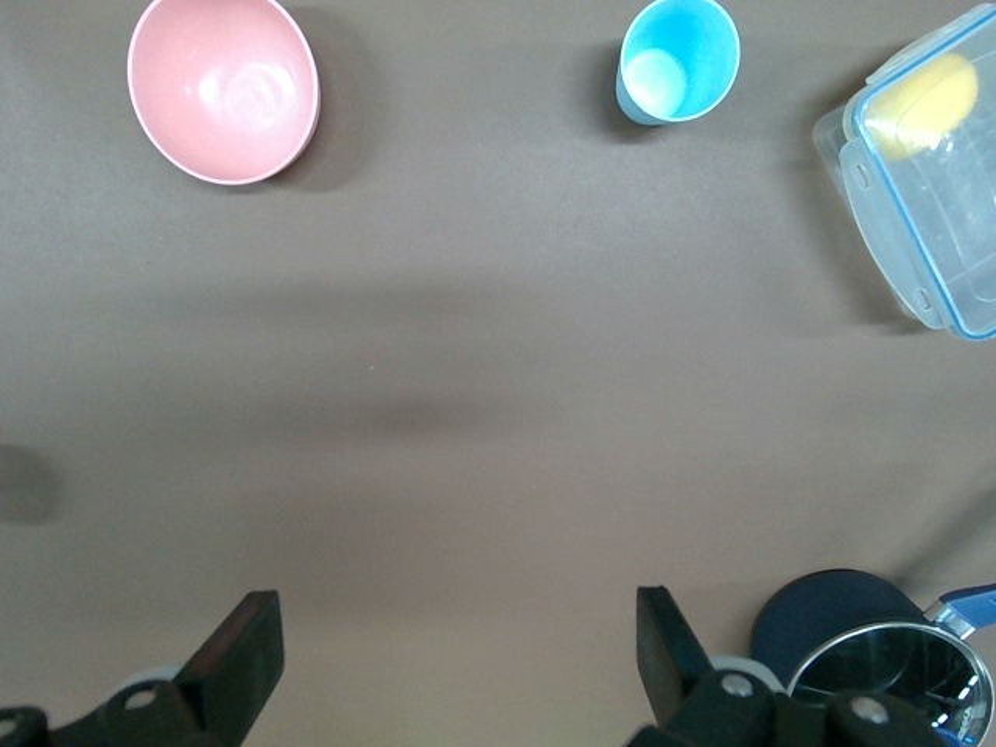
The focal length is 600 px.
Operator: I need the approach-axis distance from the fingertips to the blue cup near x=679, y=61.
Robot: 31.8 cm
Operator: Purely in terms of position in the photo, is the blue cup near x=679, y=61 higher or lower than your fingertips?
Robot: higher
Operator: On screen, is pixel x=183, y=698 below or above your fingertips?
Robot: below
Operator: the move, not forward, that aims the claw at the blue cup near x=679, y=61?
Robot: right by 14.8 cm; up by 26.2 cm
